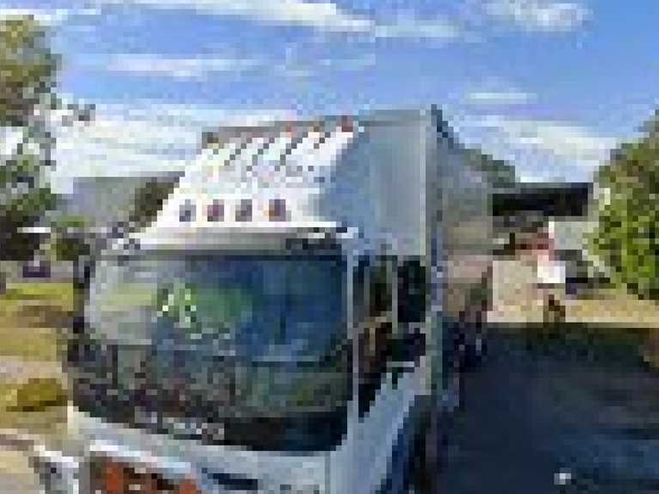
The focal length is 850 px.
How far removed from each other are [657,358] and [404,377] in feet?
36.8

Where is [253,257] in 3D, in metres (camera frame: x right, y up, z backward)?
(-0.44, -0.06, -4.98)

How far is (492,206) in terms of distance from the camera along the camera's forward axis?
13.8 metres

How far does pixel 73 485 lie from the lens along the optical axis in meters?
5.08

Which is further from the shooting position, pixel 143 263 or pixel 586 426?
pixel 586 426

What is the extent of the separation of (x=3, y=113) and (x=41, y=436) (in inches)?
490

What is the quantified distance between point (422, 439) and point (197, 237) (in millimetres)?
3332

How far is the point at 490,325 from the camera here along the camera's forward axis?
19077mm

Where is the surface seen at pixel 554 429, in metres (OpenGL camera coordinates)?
(2.75, -2.23, -10.49)

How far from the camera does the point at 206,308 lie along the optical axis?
16.4 ft

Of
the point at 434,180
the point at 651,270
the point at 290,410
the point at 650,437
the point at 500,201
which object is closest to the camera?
the point at 290,410

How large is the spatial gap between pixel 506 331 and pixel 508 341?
1.30m

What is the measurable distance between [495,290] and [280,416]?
882 inches

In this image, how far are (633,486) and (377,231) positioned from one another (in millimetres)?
4332

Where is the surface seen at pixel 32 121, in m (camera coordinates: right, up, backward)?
(-6.94, 2.93, -19.76)

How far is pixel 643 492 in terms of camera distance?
8.12 meters

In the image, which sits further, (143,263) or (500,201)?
(500,201)

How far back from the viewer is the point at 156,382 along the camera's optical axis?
4.76 m

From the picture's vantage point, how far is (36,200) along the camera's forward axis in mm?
19310

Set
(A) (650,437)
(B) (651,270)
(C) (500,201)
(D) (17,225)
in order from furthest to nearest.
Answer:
(B) (651,270) > (D) (17,225) > (C) (500,201) > (A) (650,437)

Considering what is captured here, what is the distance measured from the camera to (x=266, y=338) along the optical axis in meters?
4.68

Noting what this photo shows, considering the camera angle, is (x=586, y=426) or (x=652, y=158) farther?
(x=652, y=158)

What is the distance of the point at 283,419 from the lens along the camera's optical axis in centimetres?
449
